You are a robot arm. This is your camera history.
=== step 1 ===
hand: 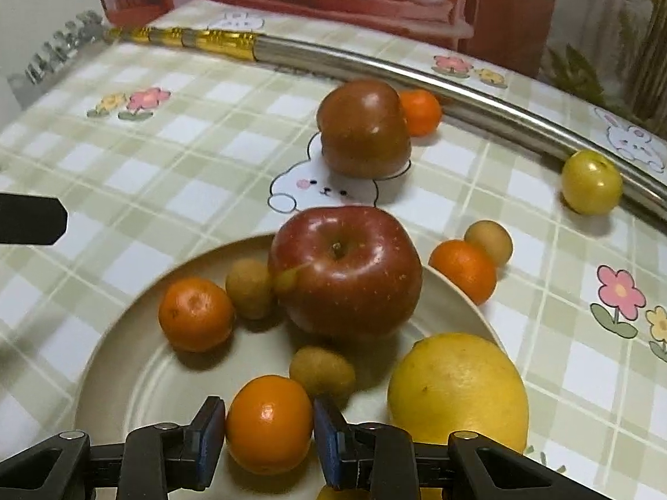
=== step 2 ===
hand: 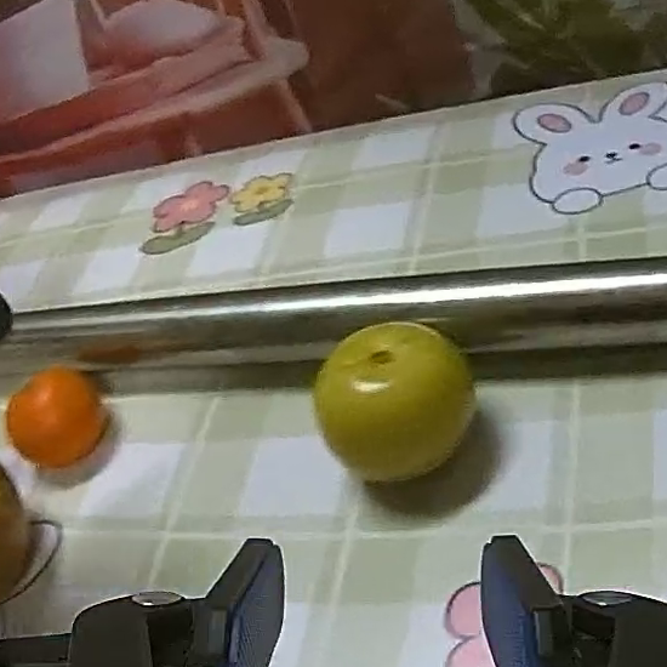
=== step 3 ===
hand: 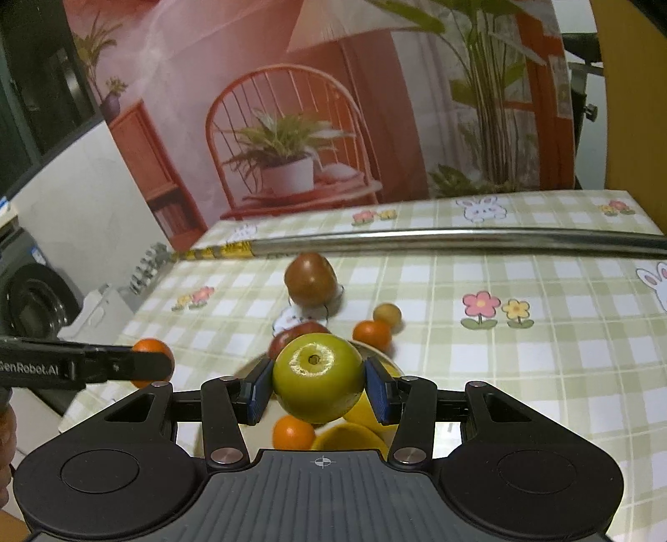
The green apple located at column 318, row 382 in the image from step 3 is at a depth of 12 centimetres.
